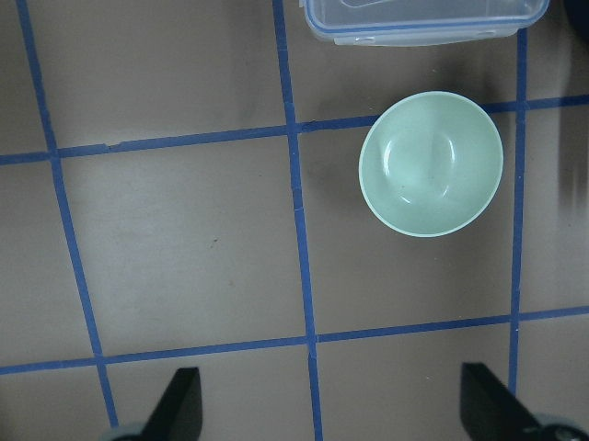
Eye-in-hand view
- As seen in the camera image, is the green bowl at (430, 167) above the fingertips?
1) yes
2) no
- 1
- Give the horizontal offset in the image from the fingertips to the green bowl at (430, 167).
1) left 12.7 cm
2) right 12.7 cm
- 2
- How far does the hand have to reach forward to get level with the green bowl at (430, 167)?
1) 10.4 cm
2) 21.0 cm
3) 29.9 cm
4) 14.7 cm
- 3
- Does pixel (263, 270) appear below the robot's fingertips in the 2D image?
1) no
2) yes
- 1
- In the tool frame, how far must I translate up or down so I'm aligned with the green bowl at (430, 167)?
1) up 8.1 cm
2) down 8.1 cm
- 1
